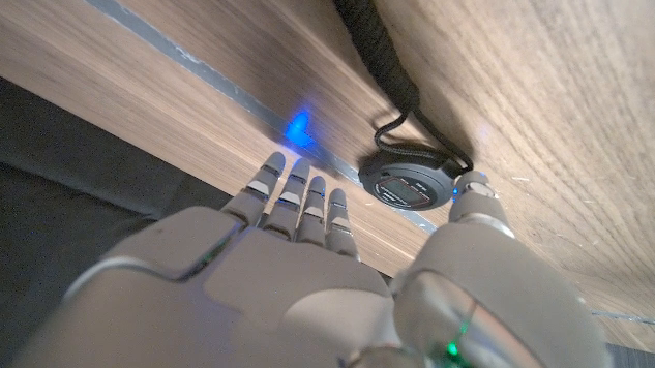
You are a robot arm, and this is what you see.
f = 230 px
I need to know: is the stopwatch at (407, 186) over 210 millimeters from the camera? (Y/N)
N.
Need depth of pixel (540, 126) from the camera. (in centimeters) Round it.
About 11 centimeters.
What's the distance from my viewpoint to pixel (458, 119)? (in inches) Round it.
About 5 inches.
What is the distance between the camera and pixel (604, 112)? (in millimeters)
About 95 millimeters.
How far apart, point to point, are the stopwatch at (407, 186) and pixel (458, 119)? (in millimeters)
About 52 millimeters.
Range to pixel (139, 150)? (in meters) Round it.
About 0.34 meters.
